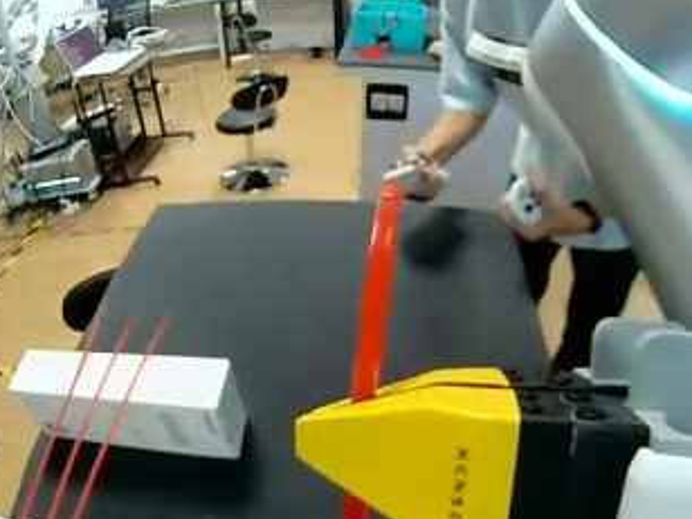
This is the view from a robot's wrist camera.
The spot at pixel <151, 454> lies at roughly 50.0 centimeters from the camera.
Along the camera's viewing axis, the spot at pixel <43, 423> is 49.1 centimeters out.
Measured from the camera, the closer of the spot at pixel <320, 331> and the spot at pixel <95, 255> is the spot at pixel <320, 331>.
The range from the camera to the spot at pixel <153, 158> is 288.9 centimeters.
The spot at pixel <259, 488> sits 47.1 centimeters from the camera.
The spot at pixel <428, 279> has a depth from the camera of 73.4 centimeters.
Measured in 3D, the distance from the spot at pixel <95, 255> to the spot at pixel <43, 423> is 185.6 centimeters.
